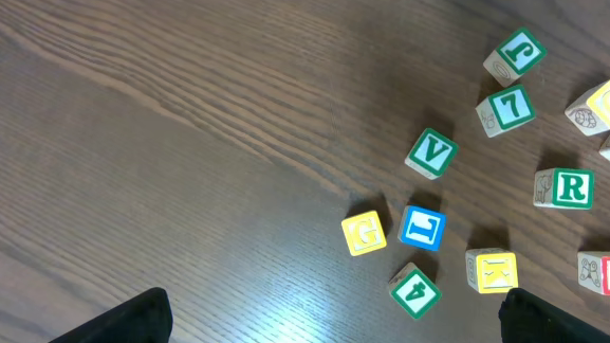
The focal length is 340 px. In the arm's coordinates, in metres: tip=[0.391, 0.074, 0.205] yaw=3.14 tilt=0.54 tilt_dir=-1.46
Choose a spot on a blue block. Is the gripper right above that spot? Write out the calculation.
Blue block: at (422, 226)
Where the gripper would land: (346, 247)
Offset right in the image ≈ 0.060 m
Offset up in the image ≈ 0.018 m
Image right, in the arm's axes = (cos(yaw), sin(yaw)) = (cos(3.14), sin(3.14)) = (-1.000, 0.002)
Image up, in the arm's axes = (-sin(yaw), cos(yaw)) = (-0.002, -1.000)
Move = offset right × image right + offset up × image up = 0.060 × (-1.000, 0.002) + 0.018 × (-0.002, -1.000) = (-0.060, -0.018) m
New position = tip + move = (0.391, 0.074) + (-0.060, -0.018) = (0.331, 0.056) m
Length of the move = √((-0.060)² + (-0.018)²) = 0.063 m
Lined up (within 0.02 m)? 0.063 ≥ 0.02, so no
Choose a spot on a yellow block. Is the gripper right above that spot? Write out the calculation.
Yellow block: at (362, 226)
Where the gripper would land: (346, 247)
Offset right in the image ≈ 0.012 m
Offset up in the image ≈ 0.018 m
Image right, in the arm's axes = (cos(yaw), sin(yaw)) = (cos(3.14), sin(3.14)) = (-1.000, 0.002)
Image up, in the arm's axes = (-sin(yaw), cos(yaw)) = (-0.002, -1.000)
Move = offset right × image right + offset up × image up = 0.012 × (-1.000, 0.002) + 0.018 × (-0.002, -1.000) = (-0.012, -0.018) m
New position = tip + move = (0.391, 0.074) + (-0.012, -0.018) = (0.379, 0.056) m
Length of the move = √((-0.012)² + (-0.018)²) = 0.022 m
Lined up (within 0.02 m)? 0.022 ≥ 0.02, so no
